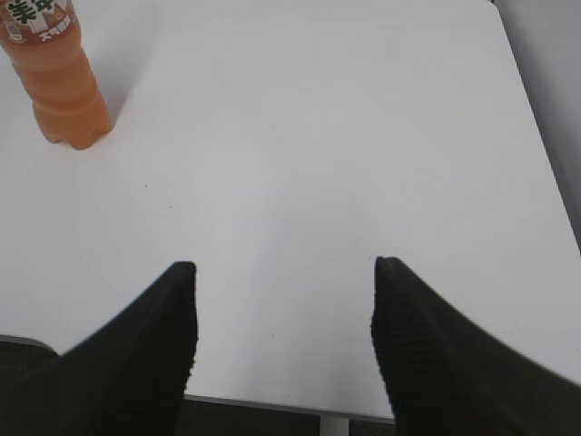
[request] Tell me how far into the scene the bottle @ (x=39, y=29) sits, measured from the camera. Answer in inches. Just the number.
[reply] 13
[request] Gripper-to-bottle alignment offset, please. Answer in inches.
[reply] 7 to the left / 2 up
